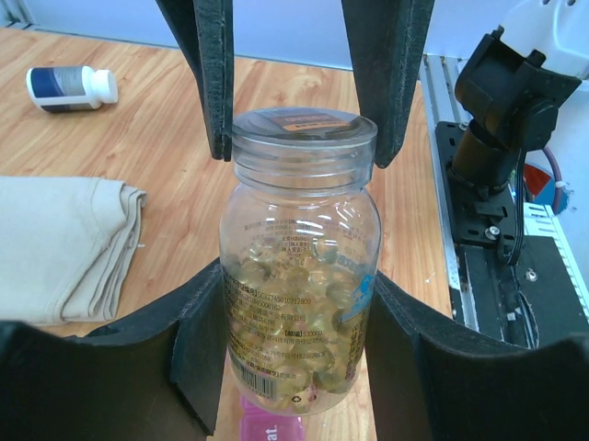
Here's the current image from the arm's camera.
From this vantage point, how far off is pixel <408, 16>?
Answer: About 9 cm.
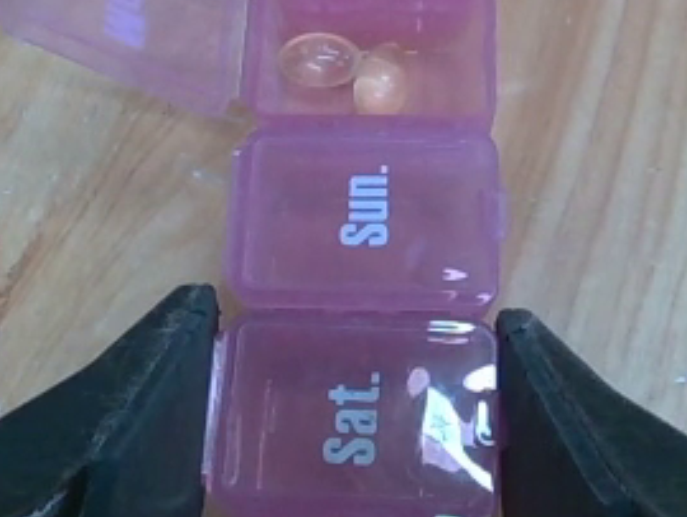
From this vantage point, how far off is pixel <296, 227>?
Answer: About 14 cm.
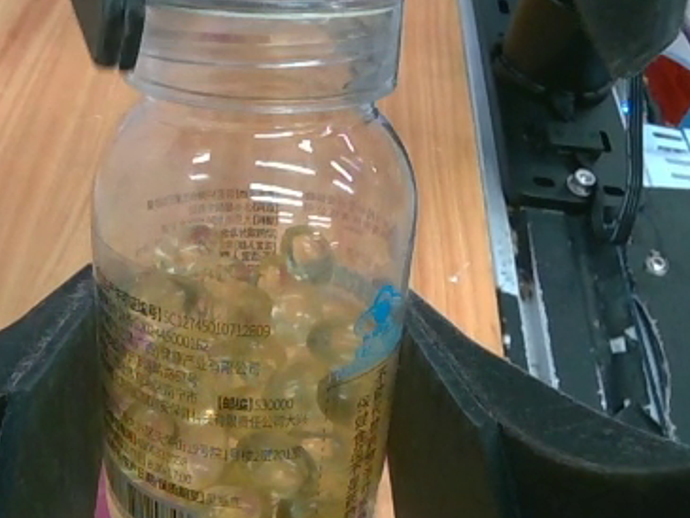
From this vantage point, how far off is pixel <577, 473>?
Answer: About 6 cm.
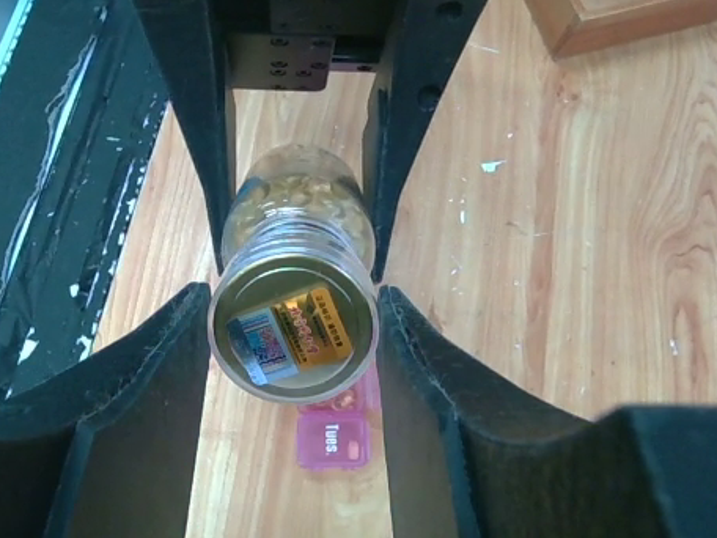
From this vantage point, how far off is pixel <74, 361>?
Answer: About 36 cm.
